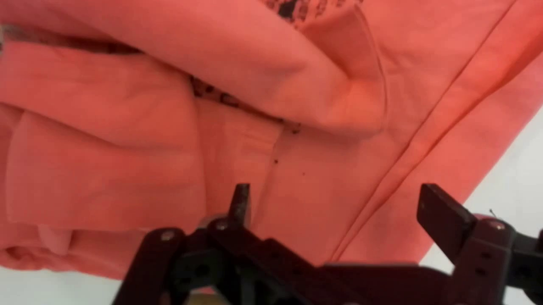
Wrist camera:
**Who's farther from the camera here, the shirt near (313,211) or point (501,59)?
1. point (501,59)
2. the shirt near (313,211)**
2. the shirt near (313,211)

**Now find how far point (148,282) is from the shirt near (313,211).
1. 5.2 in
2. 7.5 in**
1. 5.2 in

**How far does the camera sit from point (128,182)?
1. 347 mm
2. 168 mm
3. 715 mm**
2. 168 mm

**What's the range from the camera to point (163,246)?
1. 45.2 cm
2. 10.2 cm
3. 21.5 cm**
2. 10.2 cm

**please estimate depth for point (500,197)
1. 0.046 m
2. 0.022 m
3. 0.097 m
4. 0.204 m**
4. 0.204 m

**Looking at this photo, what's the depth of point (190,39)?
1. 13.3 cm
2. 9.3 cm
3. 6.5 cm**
1. 13.3 cm

